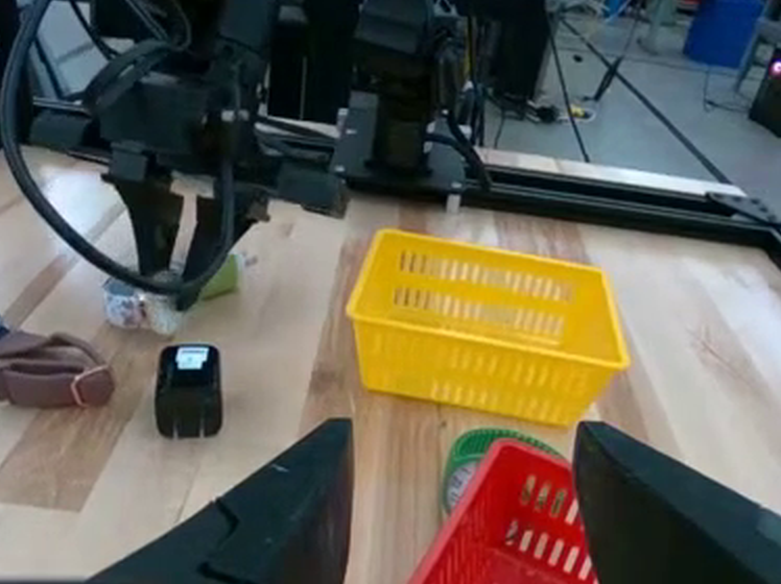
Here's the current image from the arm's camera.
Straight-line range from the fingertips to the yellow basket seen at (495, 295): 0.349 meters.
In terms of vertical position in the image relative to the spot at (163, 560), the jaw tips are further up.
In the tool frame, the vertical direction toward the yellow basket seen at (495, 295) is down.
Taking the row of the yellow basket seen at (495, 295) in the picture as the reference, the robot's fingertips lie below it.
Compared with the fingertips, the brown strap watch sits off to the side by 0.188 meters left.
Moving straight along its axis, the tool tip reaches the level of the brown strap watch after 0.219 meters.
